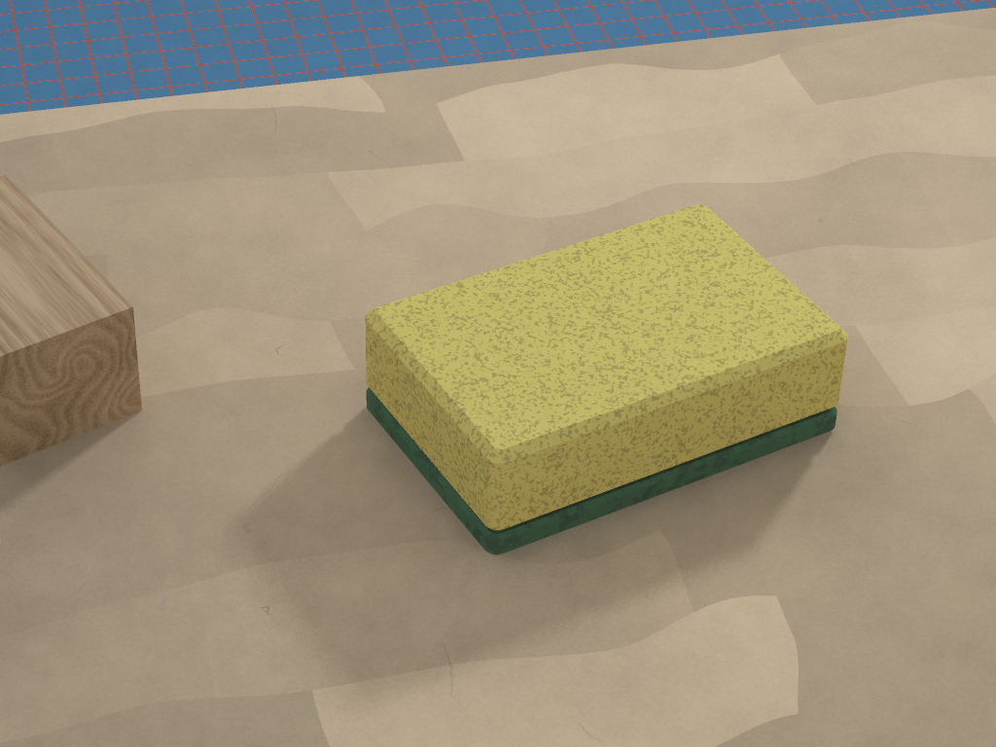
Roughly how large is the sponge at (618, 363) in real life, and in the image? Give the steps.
True span ≈ 9.7 cm
Opposite edges: (398, 446), (804, 294)
Span in the image = √((804 - 398)² + (446 - 294)²) = 434 px
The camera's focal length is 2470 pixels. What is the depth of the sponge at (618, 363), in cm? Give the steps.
Distance = focal length · true span / span in the image = 2470 · 9.7 / 434 = 55.2 cm
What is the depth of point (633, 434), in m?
0.526
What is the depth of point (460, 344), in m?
0.538
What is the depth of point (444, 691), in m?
0.495
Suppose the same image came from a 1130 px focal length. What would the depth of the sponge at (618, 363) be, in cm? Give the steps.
Distance = focal length · true span / span in the image = 1130 · 9.7 / 434 = 25.3 cm
